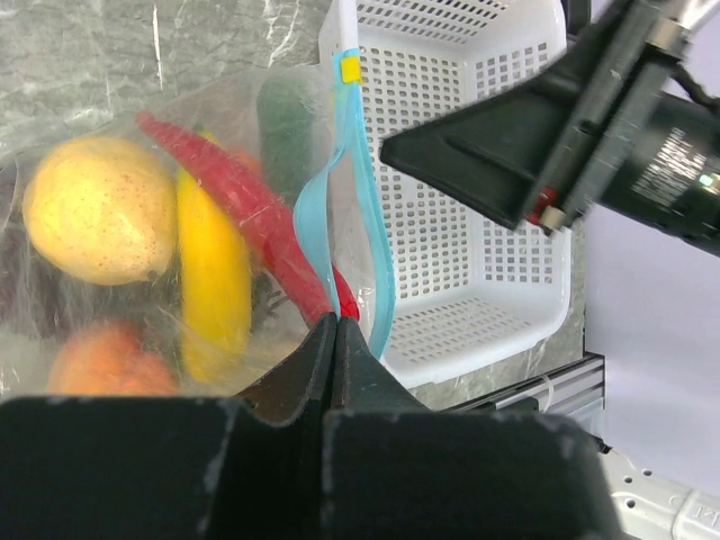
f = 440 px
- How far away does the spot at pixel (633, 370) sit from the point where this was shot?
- 27.3 in.
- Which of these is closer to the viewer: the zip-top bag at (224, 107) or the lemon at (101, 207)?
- The lemon.
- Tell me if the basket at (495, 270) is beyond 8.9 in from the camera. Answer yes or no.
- Yes.
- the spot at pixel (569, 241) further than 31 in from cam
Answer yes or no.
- No.
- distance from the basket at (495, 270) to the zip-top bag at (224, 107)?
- 13.3 in.
